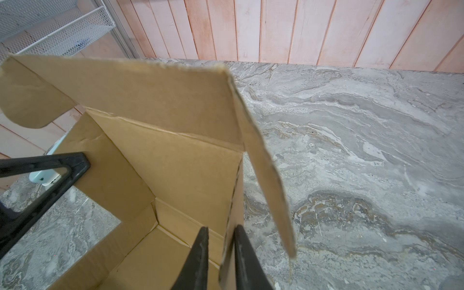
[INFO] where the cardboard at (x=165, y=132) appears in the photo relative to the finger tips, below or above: above
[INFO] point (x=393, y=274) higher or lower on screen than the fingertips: lower
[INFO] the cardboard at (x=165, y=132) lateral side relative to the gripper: left
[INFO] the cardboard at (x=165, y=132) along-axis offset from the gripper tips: 3.7 centimeters
